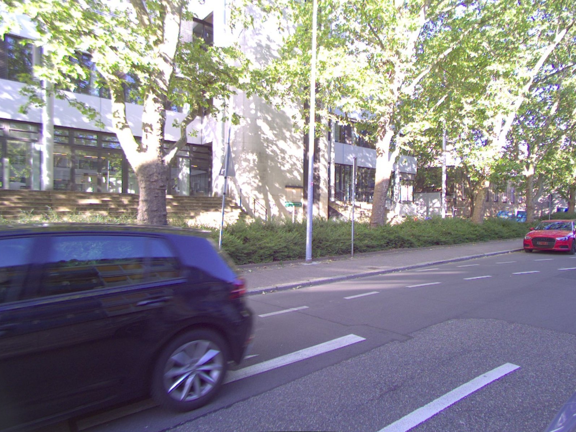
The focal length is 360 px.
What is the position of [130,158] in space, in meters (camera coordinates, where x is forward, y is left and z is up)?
(8.73, 3.78, 1.33)

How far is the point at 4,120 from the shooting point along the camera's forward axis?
16.8 meters

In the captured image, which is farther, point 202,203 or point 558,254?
point 202,203

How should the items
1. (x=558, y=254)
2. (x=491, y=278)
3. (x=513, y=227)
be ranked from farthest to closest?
(x=513, y=227)
(x=558, y=254)
(x=491, y=278)

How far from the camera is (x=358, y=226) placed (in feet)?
44.2

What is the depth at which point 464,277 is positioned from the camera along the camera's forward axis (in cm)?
858

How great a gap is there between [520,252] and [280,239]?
35.1 feet

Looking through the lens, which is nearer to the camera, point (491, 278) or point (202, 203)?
point (491, 278)

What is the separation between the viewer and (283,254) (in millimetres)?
10264

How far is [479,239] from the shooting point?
58.4 feet

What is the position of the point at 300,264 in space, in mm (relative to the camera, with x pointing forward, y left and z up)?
(10078, -368, -1324)

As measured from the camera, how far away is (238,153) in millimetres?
19190

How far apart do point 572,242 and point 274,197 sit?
13.7 m

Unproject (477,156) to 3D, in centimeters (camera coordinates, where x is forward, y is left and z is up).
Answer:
(1893, -1028, 309)

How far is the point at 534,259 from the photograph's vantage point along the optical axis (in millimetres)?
12118

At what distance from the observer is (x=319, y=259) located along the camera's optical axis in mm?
10980

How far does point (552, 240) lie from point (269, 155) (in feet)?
44.8

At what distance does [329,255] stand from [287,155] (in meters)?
10.2

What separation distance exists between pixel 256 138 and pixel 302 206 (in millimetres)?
4684

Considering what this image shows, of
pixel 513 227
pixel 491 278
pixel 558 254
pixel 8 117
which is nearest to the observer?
pixel 491 278

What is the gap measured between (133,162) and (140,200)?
2.91ft

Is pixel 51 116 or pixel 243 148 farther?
pixel 243 148

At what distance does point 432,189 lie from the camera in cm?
4503
